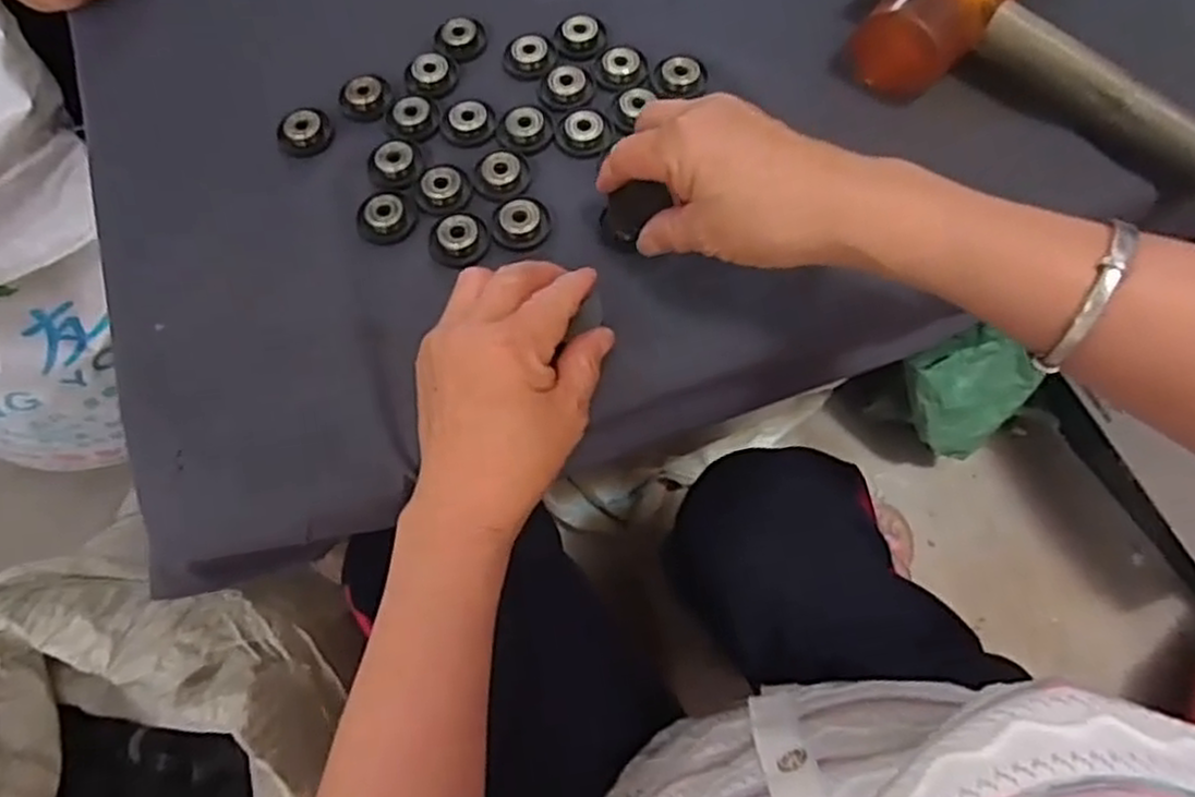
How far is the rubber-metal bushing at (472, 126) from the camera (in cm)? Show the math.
Endpoints: (442, 123), (494, 123)
True size ≈ 3.0 cm
Size in the image = 494 − 442 = 52 px
Focal length ≈ 800 px
Depth = focal length × true size / size in the image = 800 × 3.0 / 52 = 46.2 cm
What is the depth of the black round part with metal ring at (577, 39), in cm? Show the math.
Endpoints: (554, 36), (606, 36)
True size ≈ 3.1 cm
Size in the image = 606 − 554 = 52 px
Depth = focal length × true size / size in the image = 800 × 3.1 / 52 = 47.7 cm
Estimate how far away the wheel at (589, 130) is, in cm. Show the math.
Endpoints: (555, 136), (616, 136)
True size ≈ 3.5 cm
Size in the image = 616 − 555 = 61 px
Depth = focal length × true size / size in the image = 800 × 3.5 / 61 = 45.9 cm
